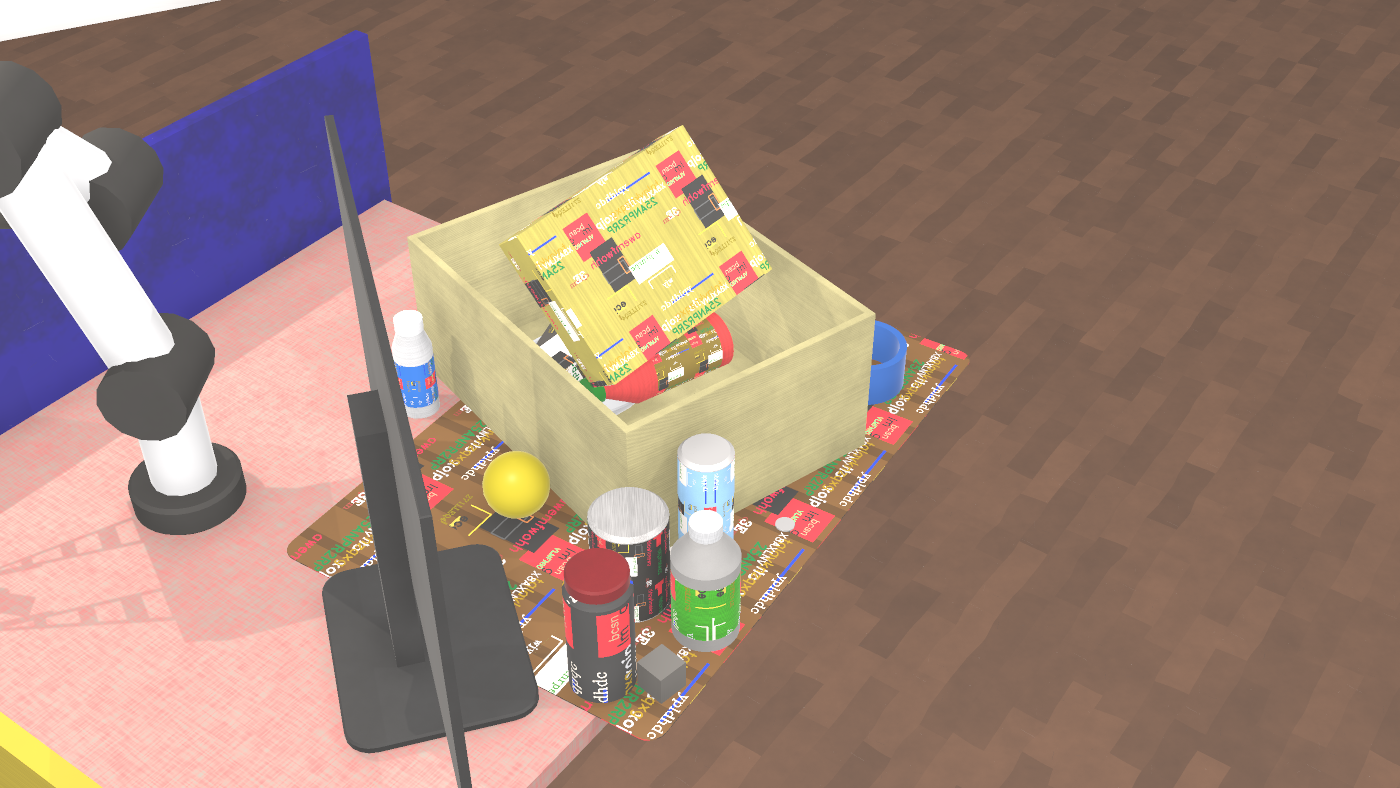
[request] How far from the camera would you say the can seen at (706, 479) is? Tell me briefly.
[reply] I'd say 1.43 m.
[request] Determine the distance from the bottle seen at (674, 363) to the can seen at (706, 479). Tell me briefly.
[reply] Straight line: 0.22 m.
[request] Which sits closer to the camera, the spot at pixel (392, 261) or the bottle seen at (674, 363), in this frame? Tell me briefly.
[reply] The bottle seen at (674, 363) sits closer.
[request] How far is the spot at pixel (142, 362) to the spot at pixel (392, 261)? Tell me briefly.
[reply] ~0.52 m
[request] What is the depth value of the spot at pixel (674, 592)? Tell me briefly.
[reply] The camera is 1.41 m from the spot at pixel (674, 592).
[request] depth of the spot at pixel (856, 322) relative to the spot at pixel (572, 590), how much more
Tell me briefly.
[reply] Something like 0.23 m.
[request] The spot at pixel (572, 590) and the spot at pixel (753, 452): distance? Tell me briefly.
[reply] Approximately 0.30 m.
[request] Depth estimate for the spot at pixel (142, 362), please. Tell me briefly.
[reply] The spot at pixel (142, 362) sits about 1.44 m away.
